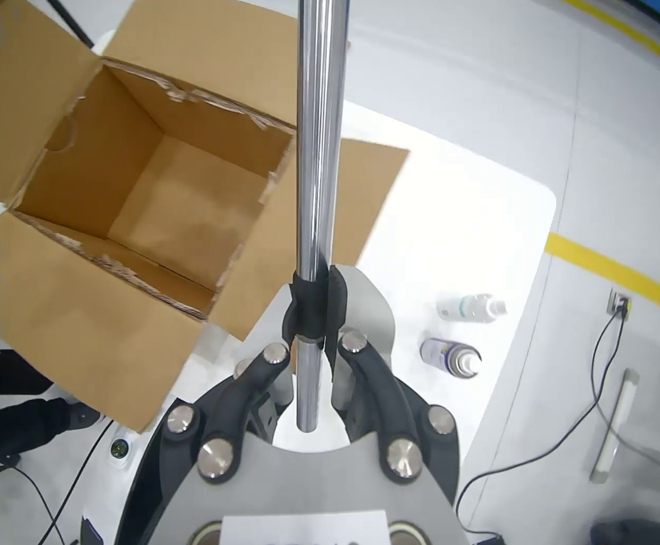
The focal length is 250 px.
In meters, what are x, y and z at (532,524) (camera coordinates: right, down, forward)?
(0.786, 0.975, 0.889)

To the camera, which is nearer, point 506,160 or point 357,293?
point 357,293

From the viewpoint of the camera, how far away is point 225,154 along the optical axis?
1.355 ft

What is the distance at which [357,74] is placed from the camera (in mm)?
1157

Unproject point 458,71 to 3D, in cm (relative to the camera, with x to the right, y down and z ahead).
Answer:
(62.8, -97.7, 117.7)

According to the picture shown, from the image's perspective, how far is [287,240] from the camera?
26.0 cm

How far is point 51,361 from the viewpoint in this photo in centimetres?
23.8

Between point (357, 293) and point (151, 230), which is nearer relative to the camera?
point (357, 293)

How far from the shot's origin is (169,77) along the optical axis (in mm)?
290

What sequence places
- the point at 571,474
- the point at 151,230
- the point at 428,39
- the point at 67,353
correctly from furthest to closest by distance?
the point at 428,39
the point at 571,474
the point at 151,230
the point at 67,353

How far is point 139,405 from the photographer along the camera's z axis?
0.786ft

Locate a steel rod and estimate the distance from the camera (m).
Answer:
(319, 128), 0.086 m

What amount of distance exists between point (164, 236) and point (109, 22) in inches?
64.52

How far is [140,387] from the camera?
241 mm

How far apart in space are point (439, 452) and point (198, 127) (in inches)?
18.04

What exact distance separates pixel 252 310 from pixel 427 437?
21.2cm

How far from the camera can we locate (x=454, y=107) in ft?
3.762

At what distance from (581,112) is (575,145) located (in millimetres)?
215
